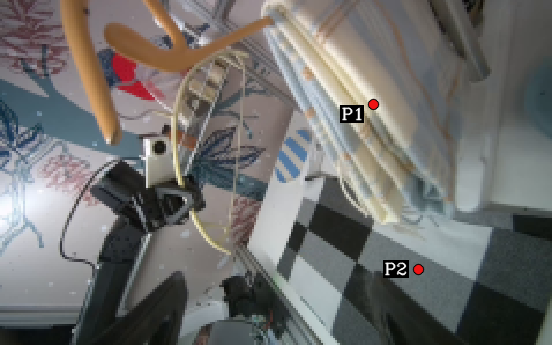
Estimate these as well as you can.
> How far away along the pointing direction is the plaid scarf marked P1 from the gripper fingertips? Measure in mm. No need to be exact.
About 83 millimeters.
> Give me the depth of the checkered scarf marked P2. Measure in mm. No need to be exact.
About 324 millimeters.
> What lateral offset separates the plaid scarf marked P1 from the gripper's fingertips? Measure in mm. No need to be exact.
Right 68 millimeters.
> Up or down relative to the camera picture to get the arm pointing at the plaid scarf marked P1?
Up.
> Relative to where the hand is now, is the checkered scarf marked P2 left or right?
Right.
